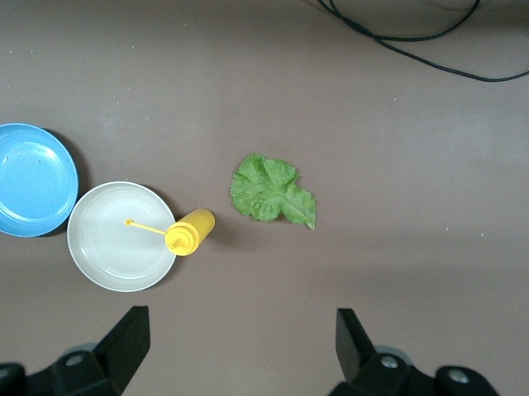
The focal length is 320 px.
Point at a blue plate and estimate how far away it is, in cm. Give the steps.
Location: (39, 181)
Opposite edges: (39, 128), (39, 235)
Apparent span = 235 - 128 = 107 px
True span ≈ 18.7 cm
Distance from the camera = focal length × true span / apparent span = 320 × 18.7 / 107 = 55.9 cm
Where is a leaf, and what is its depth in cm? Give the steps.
Location: (265, 191)
Opposite edges: (232, 183), (311, 195)
Apparent span = √((311 - 232)² + (195 - 183)²) = 80 px
True span ≈ 14.0 cm
Distance from the camera = focal length × true span / apparent span = 320 × 14.0 / 80 = 56.0 cm
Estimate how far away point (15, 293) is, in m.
0.598
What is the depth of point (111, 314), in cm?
60.0
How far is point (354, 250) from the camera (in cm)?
57.9
